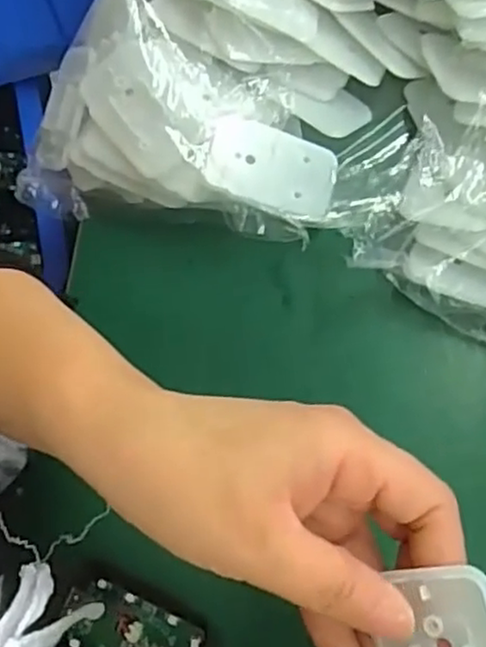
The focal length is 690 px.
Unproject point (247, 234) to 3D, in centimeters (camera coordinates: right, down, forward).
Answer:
(0.2, -4.5, 34.8)

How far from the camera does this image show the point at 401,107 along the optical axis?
38.0 centimetres

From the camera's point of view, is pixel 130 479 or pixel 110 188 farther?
pixel 110 188

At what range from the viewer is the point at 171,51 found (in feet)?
1.173

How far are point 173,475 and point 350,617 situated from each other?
0.069 metres

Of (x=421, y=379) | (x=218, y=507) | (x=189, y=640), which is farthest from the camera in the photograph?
(x=421, y=379)

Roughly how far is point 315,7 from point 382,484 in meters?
0.272

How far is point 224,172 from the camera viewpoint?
0.347 meters

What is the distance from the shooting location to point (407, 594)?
0.705 feet

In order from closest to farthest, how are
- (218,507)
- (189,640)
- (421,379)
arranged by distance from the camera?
1. (218,507)
2. (189,640)
3. (421,379)

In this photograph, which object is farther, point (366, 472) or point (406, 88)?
point (406, 88)

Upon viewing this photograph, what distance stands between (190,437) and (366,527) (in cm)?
7.5

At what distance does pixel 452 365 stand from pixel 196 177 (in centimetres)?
15.8

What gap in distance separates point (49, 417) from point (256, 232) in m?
0.162

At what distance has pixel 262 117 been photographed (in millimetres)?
360

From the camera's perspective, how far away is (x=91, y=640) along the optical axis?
29.7cm

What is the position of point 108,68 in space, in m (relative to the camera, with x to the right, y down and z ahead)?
(-0.071, -0.135, 0.357)

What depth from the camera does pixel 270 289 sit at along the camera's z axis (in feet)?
1.171

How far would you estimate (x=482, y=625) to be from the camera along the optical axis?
20.1cm

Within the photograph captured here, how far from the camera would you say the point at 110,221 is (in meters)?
0.378

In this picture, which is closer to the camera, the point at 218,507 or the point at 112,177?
the point at 218,507

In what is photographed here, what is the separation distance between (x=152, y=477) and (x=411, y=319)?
0.191 metres

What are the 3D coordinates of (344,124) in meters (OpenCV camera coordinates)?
(0.056, -0.111, 0.378)
